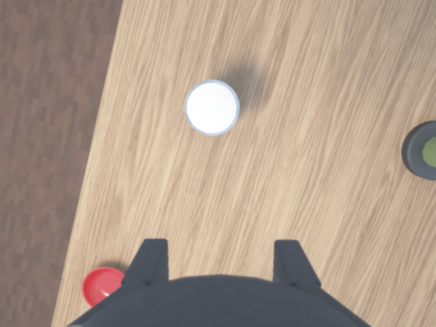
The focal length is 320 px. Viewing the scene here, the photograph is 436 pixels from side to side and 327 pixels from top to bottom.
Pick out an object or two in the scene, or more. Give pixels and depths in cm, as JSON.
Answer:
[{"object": "can", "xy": [212, 107], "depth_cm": 37.9}, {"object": "bowl", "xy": [100, 284], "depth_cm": 55.9}]

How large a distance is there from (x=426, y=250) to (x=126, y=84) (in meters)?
0.551

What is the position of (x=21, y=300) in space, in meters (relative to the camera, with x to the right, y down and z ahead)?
(-0.854, 0.596, 1.398)

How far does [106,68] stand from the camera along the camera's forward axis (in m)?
1.202

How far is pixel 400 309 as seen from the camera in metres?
0.548

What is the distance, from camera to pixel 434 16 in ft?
1.518

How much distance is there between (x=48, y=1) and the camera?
3.829ft

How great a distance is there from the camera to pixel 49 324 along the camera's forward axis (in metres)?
1.413

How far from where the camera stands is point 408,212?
517 millimetres

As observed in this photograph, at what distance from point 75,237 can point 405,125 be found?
0.564 metres

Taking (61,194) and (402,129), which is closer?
(402,129)

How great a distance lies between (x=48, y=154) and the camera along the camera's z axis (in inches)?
50.10

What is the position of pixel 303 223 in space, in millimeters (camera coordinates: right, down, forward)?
(141, 98, 527)

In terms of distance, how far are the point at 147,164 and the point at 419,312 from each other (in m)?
0.522

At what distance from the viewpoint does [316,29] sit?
0.473m

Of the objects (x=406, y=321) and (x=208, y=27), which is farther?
(x=406, y=321)

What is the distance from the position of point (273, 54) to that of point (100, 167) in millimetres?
327

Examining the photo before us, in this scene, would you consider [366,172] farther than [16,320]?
No
